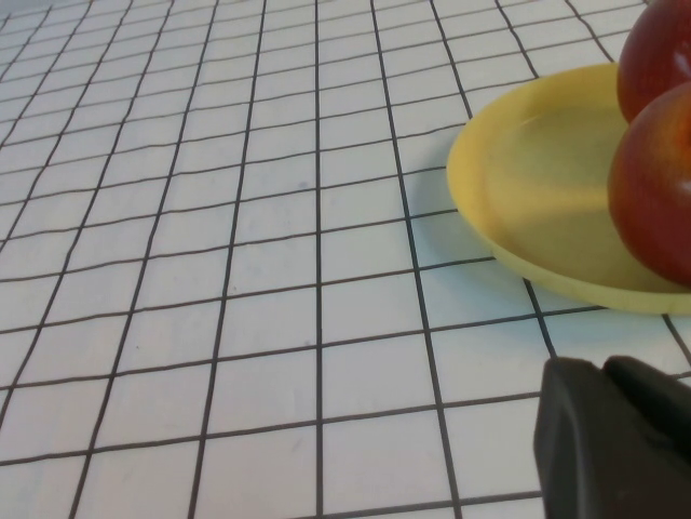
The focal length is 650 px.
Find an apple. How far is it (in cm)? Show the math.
Position in the image: (649, 186)
Endpoints: (649, 104), (649, 267)
Apparent span = 267 - 104 = 163 px
Actual span ≈ 6.5 cm
Distance from the camera = focal length * actual span / apparent span = 650 * 6.5 / 163 = 25.9 cm
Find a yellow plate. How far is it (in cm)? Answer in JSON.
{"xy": [529, 162], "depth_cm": 35.6}
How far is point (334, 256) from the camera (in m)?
0.340
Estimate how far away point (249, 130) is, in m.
0.452
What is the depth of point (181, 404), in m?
0.291
